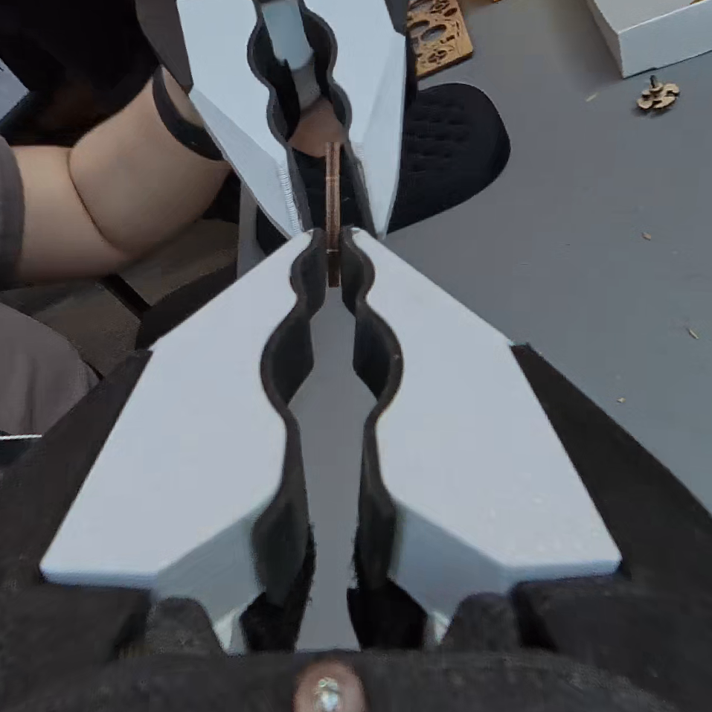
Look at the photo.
Which object, pixel (x=546, y=586) or pixel (x=518, y=268), has more distance to the camera?
A: pixel (x=546, y=586)
B: pixel (x=518, y=268)
-> B: pixel (x=518, y=268)
What distance separates pixel (x=379, y=301) from the camera?
A: 6.7 cm
B: 10.5 cm
-> B: 10.5 cm
Seen from the camera, which is farther off, pixel (x=338, y=460) or pixel (x=490, y=494)?
A: pixel (x=338, y=460)
B: pixel (x=490, y=494)
-> A: pixel (x=338, y=460)
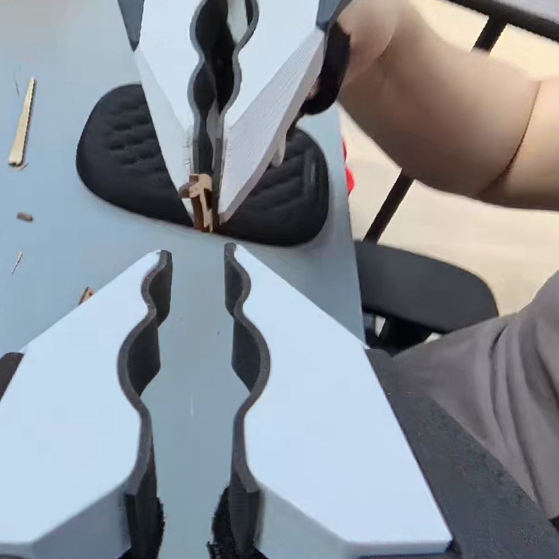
Which object, pixel (x=30, y=497) or pixel (x=298, y=347), has more distance to the camera?
A: pixel (x=298, y=347)
B: pixel (x=30, y=497)
-> A: pixel (x=298, y=347)
What distance separates pixel (x=23, y=373) from the camera?
A: 8.3 cm
B: 17.8 cm
C: 80.4 cm
D: 37.8 cm
-> A: 8.3 cm
Seen from the camera, which is farther off, pixel (x=121, y=247) or pixel (x=30, y=387)?
A: pixel (x=30, y=387)
B: pixel (x=121, y=247)
-> B: pixel (x=121, y=247)
